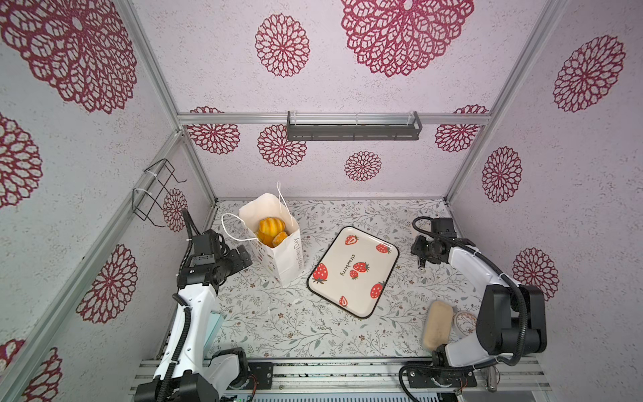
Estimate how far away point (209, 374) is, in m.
0.529
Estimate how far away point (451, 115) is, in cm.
95.3
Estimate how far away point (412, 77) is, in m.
0.855
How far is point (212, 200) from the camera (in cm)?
125.5
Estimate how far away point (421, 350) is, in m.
0.810
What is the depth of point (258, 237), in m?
0.915
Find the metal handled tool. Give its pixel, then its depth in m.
(493, 381), 0.733 m
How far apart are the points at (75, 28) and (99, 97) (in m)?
0.142
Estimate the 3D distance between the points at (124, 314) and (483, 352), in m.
0.924
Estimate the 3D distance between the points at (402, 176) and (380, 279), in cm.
52.3
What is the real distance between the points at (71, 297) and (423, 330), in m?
0.949
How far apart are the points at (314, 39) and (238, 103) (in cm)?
34.2
